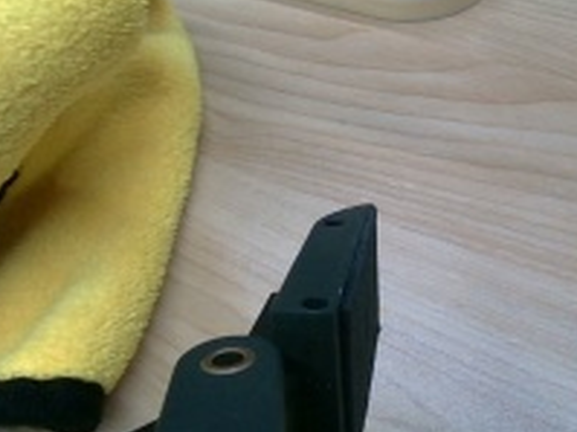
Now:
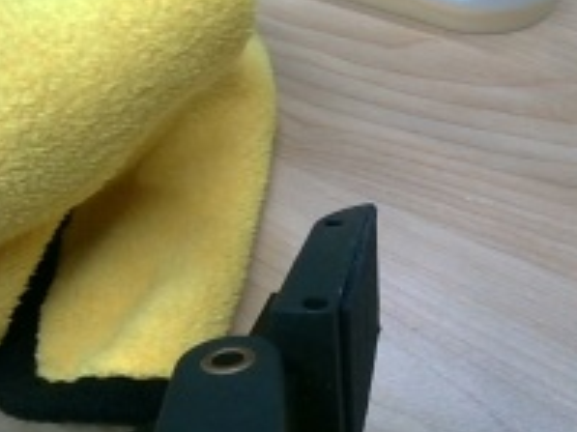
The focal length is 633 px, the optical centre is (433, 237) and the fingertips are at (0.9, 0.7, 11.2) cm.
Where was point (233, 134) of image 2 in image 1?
[155, 133]
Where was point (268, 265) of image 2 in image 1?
[191, 261]
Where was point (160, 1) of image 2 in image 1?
out of view
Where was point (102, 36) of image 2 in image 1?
out of view
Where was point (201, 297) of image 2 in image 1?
[113, 295]
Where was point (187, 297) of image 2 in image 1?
[98, 296]
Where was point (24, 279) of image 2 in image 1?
out of view
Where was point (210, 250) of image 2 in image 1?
[126, 249]
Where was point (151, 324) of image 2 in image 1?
[58, 324]
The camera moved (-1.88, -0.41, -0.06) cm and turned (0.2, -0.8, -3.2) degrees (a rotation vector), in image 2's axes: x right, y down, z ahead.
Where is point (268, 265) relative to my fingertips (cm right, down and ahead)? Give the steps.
Same point in image 1: (191, 261)
Lens distortion: small
With the camera's turn undone = (191, 261) rotated by (-0.2, 0.8, 3.2) degrees = (200, 250)
Disparity in x = 200 − 268 = -68 px
Pixels from centre = 200 − 433 = -233 px
Depth = (focal length × move right − pixels from centre × move ahead) / disparity = (633 × (-1.88) − (-233) × (-0.06)) / (-68) = (-1190.04 − 13.98) / (-68) = -1204.02 / (-68) = 17.7 cm
Right of the camera = (x − centre x) × depth / focal length = (268 − 433) × 17.7 / 633 = -4.6 cm
Down from the camera = (y − centre y) × depth / focal length = (265 − 237) × 17.7 / 633 = 0.8 cm
From the fingertips = (right, down, depth) − fingertips = (-4.6, 0.8, 17.7) − (0.9, 0.7, 11.2) = (-5.5, 0.1, 6.5) cm
Would the fingertips close on that exact spot? no
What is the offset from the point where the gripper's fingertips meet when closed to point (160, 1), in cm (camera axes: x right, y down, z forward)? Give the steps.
Same point in image 1: out of view, so can't triangulate
Depth by eye ≈ 12.5 cm
Right of the camera = (x − centre x) × depth / focal length = (160 − 433) × 12.5 / 633 = -5.4 cm
Down from the camera = (y − centre y) × depth / focal length = (1 − 237) × 12.5 / 633 = -4.7 cm
From the fingertips = (right, down, depth) − fingertips = (-5.4, -4.7, 12.5) − (0.9, 0.7, 11.2) = (-6.3, -5.4, 1.3) cm
Would the fingertips close on that exact spot? no
